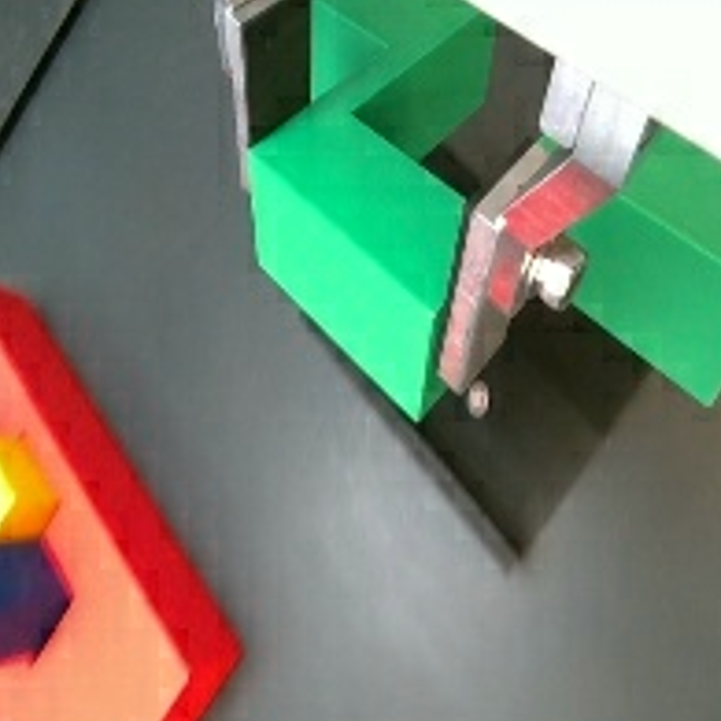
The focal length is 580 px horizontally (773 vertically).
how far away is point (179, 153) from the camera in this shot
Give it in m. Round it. approx. 0.35 m
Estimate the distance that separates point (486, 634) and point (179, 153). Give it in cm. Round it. approx. 27 cm
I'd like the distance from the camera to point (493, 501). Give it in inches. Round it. approx. 11 in
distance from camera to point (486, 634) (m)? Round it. approx. 0.27 m
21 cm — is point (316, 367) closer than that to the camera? no
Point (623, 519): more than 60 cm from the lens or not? no
